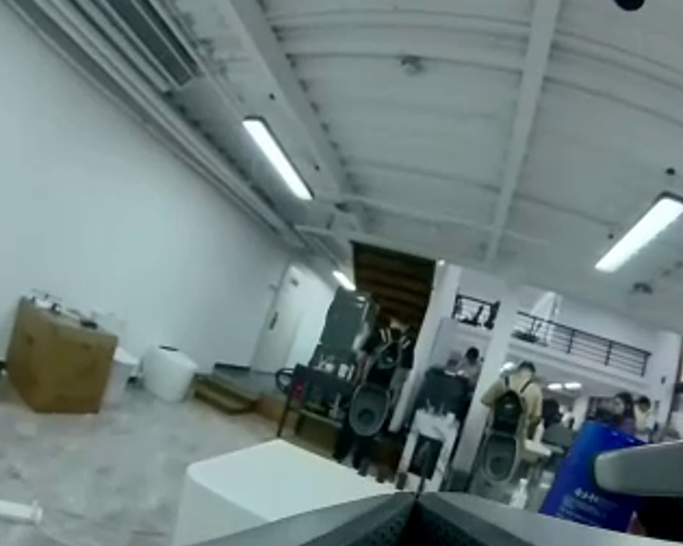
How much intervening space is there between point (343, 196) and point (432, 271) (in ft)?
6.212

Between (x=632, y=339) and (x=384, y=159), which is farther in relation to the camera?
(x=632, y=339)

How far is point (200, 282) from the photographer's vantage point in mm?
4167

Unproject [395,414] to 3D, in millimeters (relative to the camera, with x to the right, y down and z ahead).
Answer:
(640, 1759, 3781)

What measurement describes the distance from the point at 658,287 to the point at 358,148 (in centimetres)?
332.2

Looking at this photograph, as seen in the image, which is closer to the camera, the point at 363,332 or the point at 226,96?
the point at 226,96

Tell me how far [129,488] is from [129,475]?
15.8cm

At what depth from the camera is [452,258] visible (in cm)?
395.2

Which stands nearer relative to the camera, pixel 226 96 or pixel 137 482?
pixel 137 482

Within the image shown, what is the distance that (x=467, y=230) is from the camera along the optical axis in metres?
3.654

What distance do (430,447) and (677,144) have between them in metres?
3.233

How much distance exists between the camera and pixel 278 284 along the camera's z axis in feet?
18.416

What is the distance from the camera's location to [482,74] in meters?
1.794

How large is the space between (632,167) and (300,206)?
384.2cm

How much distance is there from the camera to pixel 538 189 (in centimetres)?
244.8

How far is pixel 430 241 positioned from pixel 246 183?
236.6cm

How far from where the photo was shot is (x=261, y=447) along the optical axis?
4.754 feet

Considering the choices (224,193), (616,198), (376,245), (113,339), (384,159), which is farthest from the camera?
(376,245)

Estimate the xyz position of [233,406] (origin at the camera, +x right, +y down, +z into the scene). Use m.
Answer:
(-1.337, 1.537, 3.704)

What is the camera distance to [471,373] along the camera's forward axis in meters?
3.747

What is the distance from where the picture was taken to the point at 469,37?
160.6 cm

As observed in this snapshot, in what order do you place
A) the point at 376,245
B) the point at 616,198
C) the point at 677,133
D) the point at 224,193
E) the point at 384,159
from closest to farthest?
the point at 677,133 → the point at 616,198 → the point at 384,159 → the point at 224,193 → the point at 376,245

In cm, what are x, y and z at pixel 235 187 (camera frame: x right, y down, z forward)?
(-123.5, -100.3, 387.5)
